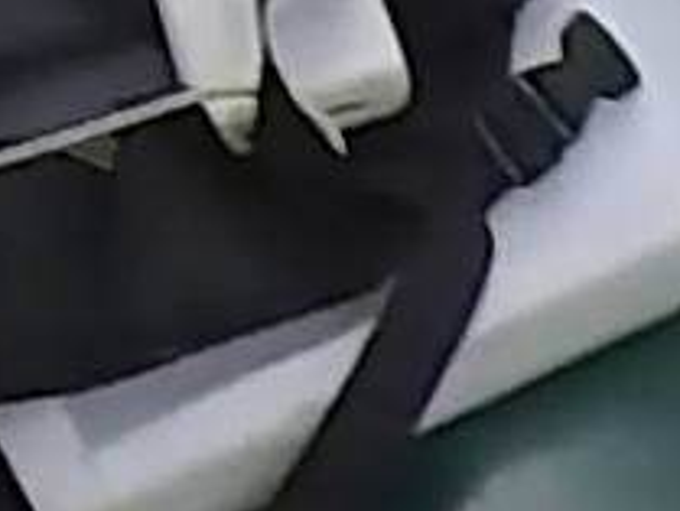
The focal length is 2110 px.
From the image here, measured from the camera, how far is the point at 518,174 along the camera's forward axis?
668 mm

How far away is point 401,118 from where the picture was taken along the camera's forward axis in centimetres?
67.8

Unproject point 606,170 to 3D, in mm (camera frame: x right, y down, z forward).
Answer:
(84, -27, 662)

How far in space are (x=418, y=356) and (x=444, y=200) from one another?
1.96 inches

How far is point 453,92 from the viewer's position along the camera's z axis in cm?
67.8

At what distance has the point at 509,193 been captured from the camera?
65.9cm

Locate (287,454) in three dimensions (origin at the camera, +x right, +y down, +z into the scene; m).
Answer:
(-0.015, 0.058, 0.624)

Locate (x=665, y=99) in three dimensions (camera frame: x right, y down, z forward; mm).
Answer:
(105, -51, 676)

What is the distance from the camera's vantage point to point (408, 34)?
2.265 feet

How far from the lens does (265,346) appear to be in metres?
0.644

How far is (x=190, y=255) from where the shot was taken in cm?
67.9

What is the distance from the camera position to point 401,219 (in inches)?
25.53

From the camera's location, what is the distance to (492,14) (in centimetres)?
69.1

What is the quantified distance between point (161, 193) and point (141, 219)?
0.42 inches

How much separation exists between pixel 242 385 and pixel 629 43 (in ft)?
0.570
